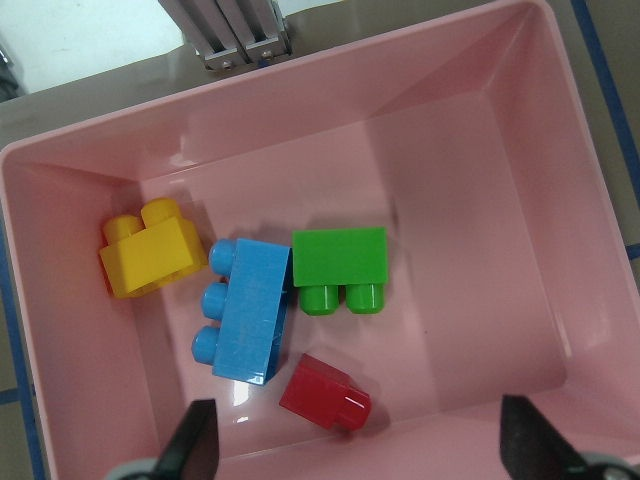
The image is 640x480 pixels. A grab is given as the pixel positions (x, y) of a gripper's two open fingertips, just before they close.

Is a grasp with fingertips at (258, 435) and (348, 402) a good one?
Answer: No

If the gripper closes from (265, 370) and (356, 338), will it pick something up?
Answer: No

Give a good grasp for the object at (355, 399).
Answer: [[289, 421], [357, 356]]

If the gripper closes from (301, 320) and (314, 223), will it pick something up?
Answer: Yes

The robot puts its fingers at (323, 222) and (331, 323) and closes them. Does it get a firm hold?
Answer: Yes

